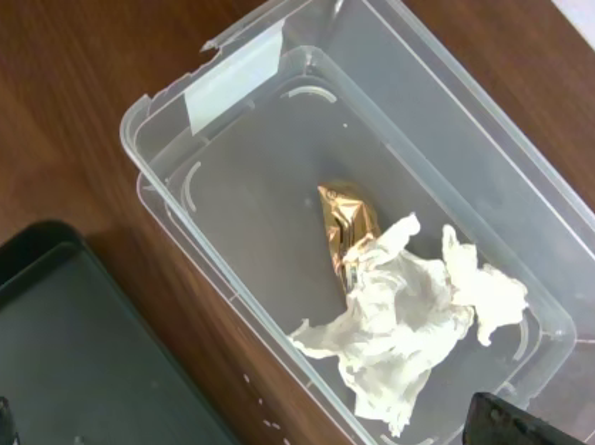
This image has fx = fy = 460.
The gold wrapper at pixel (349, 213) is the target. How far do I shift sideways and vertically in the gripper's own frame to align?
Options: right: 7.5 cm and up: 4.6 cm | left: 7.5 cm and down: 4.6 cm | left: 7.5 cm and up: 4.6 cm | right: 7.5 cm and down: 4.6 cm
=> right: 7.5 cm and down: 4.6 cm
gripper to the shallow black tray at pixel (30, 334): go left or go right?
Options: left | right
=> left
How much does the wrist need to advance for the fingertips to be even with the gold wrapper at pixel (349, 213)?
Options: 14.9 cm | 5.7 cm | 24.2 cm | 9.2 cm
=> 24.2 cm
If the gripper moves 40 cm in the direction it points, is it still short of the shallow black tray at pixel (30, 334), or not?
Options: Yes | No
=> No
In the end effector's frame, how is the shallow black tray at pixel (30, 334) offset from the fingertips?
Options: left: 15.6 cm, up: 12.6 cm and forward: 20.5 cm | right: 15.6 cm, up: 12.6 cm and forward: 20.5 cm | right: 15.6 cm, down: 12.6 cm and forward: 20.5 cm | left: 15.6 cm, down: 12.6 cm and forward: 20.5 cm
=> left: 15.6 cm, down: 12.6 cm and forward: 20.5 cm
